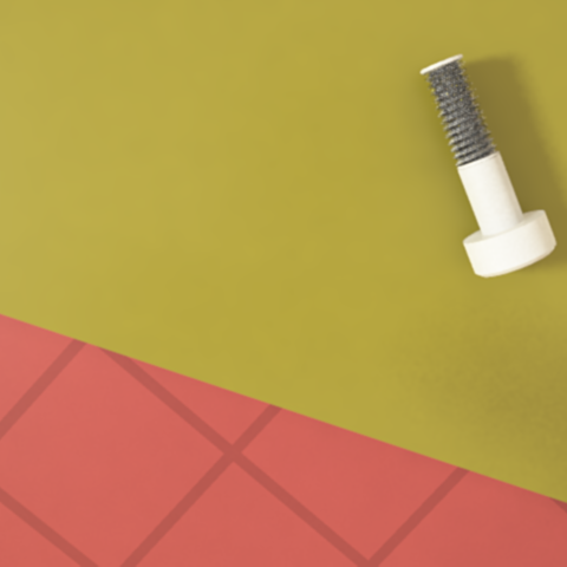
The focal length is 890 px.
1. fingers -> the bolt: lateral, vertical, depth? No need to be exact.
0.03 metres to the right, 0.02 metres up and 0.08 metres forward.
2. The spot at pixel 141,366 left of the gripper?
yes
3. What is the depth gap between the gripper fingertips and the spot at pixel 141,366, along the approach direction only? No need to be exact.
0.08 metres along the approach axis.
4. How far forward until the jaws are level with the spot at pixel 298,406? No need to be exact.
Estimated 0.08 metres.
